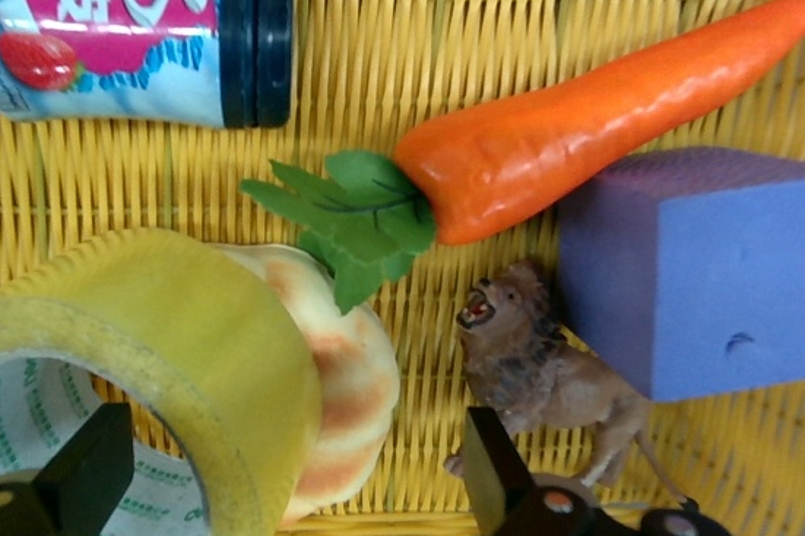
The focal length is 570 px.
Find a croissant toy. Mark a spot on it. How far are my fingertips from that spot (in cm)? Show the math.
Where the fingertips would meet: pixel (303, 419), depth ≈ 16.4 cm
Croissant toy: pixel (346, 393), depth ≈ 18.6 cm
Ahead = object depth - fingertip depth = 18.6 - 16.4 = 2.2 cm
Right of the fingertips ≈ 1.3 cm
Down from the fingertips ≈ -0.1 cm
Straight-line distance = √(ahead² + right² + down²) = √(2.2² + 1.3² + (-0.1)²) = 2.6 cm
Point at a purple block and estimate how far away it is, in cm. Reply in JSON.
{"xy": [690, 262], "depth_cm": 15.5}
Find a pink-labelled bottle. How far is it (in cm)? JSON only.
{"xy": [119, 35], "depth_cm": 13.7}
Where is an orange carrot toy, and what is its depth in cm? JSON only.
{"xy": [585, 139], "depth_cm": 16.7}
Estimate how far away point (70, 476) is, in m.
0.116
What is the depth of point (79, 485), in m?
0.119
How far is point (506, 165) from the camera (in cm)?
16.4
